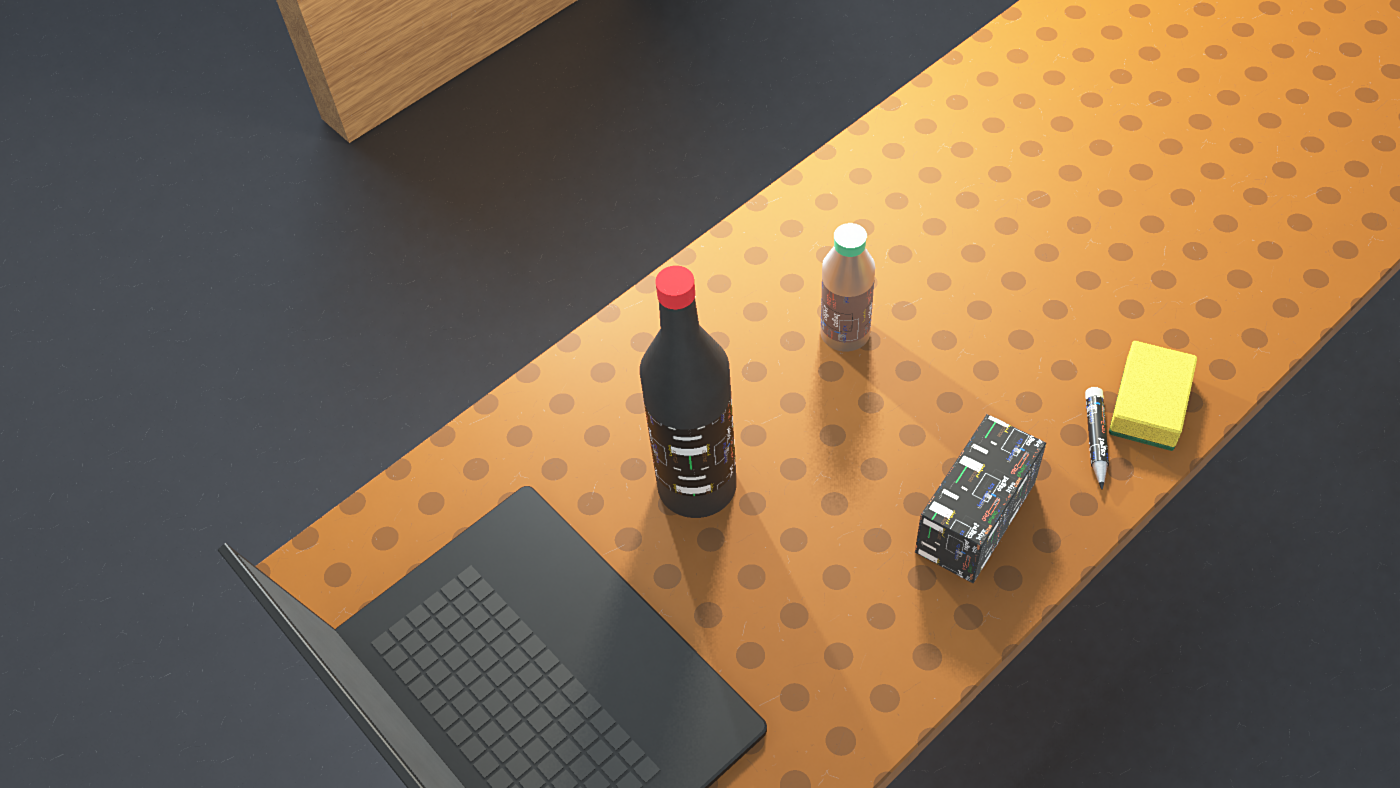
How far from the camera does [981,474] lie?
119.9 centimetres

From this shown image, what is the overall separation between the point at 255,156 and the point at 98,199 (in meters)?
0.299

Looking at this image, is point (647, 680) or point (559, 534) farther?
point (559, 534)

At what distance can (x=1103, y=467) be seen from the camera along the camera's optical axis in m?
1.261

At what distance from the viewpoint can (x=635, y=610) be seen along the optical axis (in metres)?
1.205

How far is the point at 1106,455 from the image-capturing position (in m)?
1.267

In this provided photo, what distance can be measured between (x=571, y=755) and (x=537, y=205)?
1.513 metres

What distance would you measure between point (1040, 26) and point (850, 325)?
547mm

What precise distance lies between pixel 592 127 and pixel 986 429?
5.066 feet

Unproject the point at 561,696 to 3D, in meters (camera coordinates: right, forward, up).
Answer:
(-0.119, 1.161, -0.259)

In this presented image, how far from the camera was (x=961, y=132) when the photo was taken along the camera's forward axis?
1.539 m

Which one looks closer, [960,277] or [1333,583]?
[960,277]

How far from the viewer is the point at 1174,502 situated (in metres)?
2.059

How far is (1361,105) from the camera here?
1.529m

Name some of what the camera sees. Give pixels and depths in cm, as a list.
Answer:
- bottle [688,404]: 111.7 cm
- sponge [1153,395]: 128.1 cm

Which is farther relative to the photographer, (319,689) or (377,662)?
(319,689)

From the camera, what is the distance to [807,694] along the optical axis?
1164 millimetres

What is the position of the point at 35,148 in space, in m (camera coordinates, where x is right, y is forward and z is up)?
(-1.297, 2.646, 0.479)
